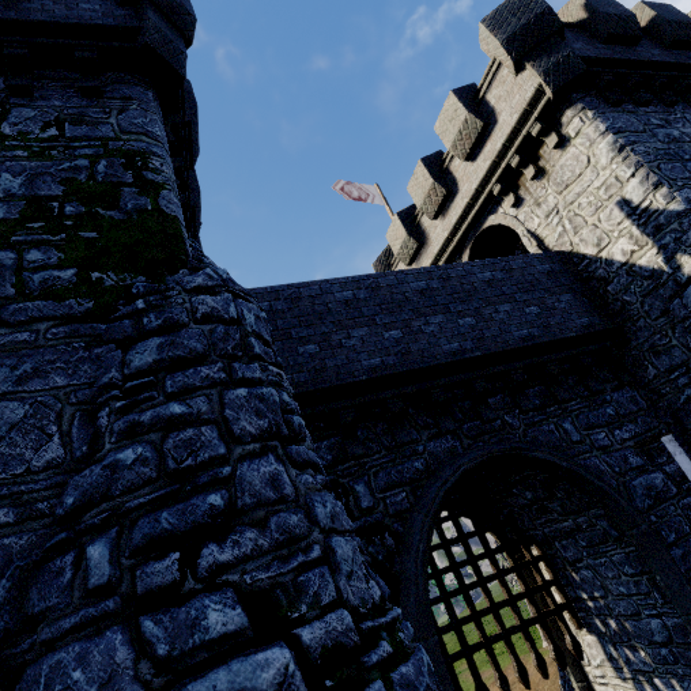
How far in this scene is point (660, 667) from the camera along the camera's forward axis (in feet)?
29.8

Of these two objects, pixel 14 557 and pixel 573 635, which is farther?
pixel 573 635

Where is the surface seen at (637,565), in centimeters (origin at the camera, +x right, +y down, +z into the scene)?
(565, 426, 910)

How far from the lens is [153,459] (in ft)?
12.7

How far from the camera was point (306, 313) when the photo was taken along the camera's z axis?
29.4 feet

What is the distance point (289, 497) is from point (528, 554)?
9246 mm

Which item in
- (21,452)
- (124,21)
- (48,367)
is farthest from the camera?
(124,21)

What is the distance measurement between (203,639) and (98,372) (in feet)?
9.07

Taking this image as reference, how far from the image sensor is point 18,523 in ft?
11.9

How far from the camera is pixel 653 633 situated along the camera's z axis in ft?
29.7

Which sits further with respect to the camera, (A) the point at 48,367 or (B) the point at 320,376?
(B) the point at 320,376

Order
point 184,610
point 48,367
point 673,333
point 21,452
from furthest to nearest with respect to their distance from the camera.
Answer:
point 673,333
point 48,367
point 21,452
point 184,610

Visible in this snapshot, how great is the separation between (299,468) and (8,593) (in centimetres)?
261

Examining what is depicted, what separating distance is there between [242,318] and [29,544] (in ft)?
9.84

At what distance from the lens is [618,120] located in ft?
35.2

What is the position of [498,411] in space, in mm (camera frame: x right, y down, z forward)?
(3190, 1365, 9487)

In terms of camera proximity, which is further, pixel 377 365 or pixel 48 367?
pixel 377 365

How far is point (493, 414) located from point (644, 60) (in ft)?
34.7

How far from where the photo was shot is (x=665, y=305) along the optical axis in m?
10.1

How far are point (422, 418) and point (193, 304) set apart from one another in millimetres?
5445

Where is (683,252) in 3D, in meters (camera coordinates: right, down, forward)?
(7.00, -1.97, 9.50)

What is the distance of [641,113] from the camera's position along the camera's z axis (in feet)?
36.9

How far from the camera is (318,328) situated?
8850mm
